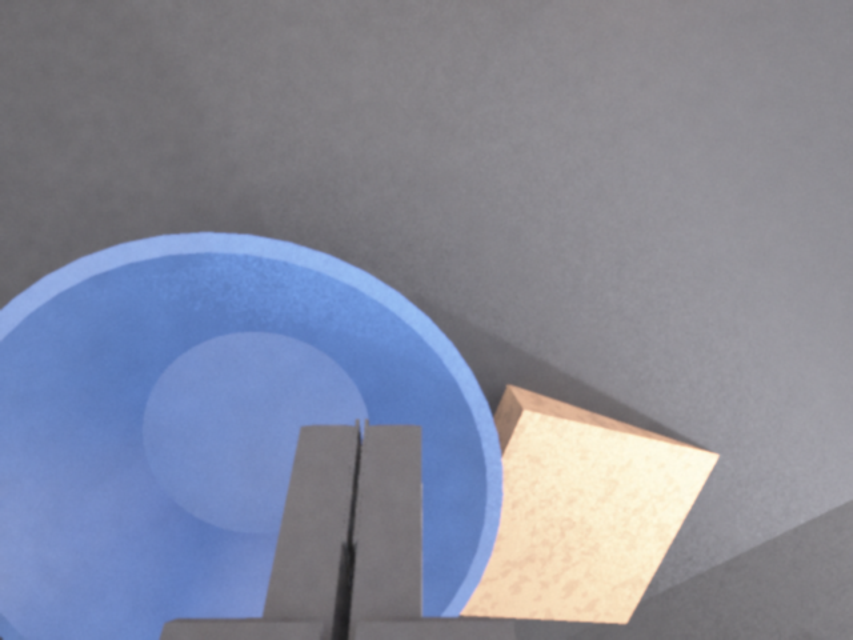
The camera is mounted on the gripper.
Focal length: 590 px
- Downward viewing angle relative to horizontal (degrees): 73 deg
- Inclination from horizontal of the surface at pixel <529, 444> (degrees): 14 deg
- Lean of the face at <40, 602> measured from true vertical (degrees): 37 deg
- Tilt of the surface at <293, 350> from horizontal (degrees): 0 deg
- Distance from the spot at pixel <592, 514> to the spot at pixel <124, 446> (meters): 0.13 m
